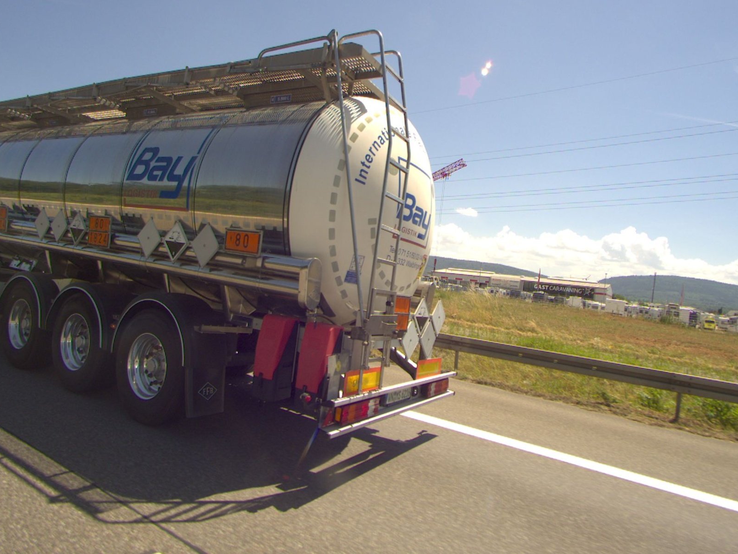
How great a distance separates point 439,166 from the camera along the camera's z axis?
3150 millimetres

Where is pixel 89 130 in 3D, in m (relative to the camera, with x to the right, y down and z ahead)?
(-3.58, -1.81, 5.91)

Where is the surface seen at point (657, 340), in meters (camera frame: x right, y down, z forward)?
(10.81, 2.27, 16.88)

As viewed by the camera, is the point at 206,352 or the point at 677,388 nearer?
the point at 206,352

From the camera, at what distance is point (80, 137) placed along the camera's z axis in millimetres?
5749

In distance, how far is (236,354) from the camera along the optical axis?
11.7ft

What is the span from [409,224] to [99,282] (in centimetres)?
450

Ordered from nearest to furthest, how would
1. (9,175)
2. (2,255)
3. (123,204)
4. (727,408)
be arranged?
(123,204), (9,175), (2,255), (727,408)

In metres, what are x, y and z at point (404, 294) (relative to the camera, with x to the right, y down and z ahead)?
(0.27, 0.13, 3.48)

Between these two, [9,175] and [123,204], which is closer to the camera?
[123,204]

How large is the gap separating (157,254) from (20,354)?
144 inches

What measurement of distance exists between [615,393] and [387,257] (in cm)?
928

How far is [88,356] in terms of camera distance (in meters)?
4.76

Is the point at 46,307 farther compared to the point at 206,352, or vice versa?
the point at 46,307

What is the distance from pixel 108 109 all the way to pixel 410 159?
5173mm

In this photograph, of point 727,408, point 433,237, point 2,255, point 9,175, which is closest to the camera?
point 433,237

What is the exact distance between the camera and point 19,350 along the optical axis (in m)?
6.69

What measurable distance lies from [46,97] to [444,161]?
6255mm

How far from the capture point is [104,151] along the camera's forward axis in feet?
17.1

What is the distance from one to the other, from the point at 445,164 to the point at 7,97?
709 centimetres

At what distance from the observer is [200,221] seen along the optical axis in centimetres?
422

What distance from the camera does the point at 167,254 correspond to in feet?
14.0

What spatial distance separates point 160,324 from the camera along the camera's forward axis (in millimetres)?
4131
